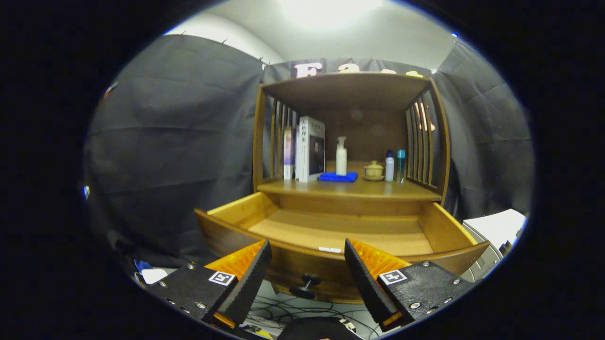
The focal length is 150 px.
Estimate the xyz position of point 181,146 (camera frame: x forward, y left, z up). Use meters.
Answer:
(0.655, 0.721, 0.198)

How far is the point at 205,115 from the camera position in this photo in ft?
2.528

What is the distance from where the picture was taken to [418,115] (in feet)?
1.388

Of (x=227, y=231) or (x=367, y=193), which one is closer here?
(x=227, y=231)

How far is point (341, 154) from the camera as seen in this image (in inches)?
23.28

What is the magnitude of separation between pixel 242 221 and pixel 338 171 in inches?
16.01

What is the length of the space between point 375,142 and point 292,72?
1.324m

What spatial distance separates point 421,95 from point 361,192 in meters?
0.446

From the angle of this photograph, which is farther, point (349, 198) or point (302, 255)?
point (349, 198)

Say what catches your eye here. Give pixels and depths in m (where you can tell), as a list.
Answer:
- blue cloth [338, 177]: 0.559 m
- worktop [406, 191]: 0.362 m
- small pale strip [329, 250]
- drawer [236, 205]: 0.344 m
- small lidded teacup [373, 170]: 0.536 m
- white pump bottle [341, 156]: 0.592 m

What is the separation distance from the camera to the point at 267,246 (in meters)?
0.131

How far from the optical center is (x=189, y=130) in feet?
2.251

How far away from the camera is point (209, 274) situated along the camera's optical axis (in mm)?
61

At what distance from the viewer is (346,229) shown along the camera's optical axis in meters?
0.386

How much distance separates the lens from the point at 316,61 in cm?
120.1

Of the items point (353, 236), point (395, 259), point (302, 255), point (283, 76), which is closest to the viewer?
point (395, 259)

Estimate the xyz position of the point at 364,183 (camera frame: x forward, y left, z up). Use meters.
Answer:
(0.494, -0.192, -0.030)

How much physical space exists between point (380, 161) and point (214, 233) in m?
0.680
